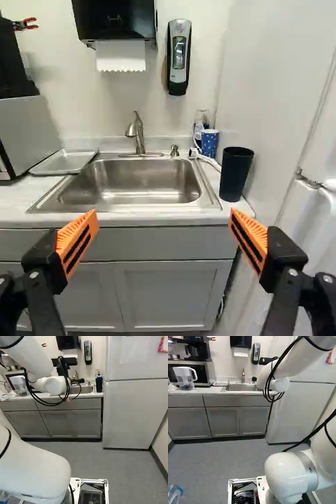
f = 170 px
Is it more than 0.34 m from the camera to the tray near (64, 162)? yes
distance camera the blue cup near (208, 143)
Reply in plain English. Relative to the camera, the blue cup near (208, 143) sits at a depth of 0.84 m.
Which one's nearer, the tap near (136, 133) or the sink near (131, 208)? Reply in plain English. Checking the tap near (136, 133) against the sink near (131, 208), the one with less depth is the sink.
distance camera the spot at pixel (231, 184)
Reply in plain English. Looking through the camera, the spot at pixel (231, 184) is about 0.53 m away.
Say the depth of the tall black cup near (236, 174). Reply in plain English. The distance between the lens and the tall black cup near (236, 174) is 0.51 m.
